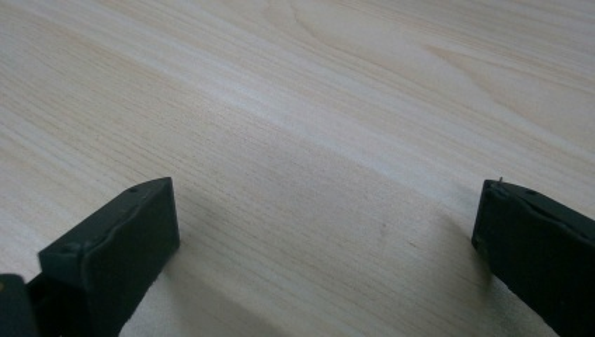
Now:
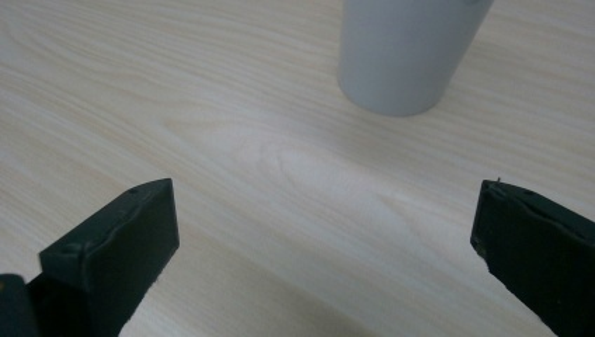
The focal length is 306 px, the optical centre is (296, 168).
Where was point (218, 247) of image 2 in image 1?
[210, 101]
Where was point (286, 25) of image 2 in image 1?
out of view
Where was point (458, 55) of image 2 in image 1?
out of view
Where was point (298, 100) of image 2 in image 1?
out of view
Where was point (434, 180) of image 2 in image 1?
[500, 32]
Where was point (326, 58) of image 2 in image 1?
out of view
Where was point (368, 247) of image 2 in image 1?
[419, 102]
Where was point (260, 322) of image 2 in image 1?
[272, 187]
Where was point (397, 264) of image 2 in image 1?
[461, 122]
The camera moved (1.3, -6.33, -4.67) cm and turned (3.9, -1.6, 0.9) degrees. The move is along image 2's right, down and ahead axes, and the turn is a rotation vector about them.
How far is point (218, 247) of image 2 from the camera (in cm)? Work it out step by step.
Same point in image 1: (210, 101)
Lens distortion: small
Without the rotation = (210, 101) rotated by (-3.9, 1.6, -0.9) degrees = (219, 124)
Disparity in y = 124 - 247 = -123 px
Pixels from centre = 124 - 168 = -44 px
Depth = (focal length * move down - pixels from centre * move ahead) / disparity = (306 * (-6.33) - (-44) * (-4.67)) / (-123) = (-1936.98 - 205.48) / (-123) = -2142.46 / (-123) = 17.4 cm
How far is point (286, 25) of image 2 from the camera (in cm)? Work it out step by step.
Same point in image 1: out of view, so can't triangulate
Depth ~ 27.6 cm
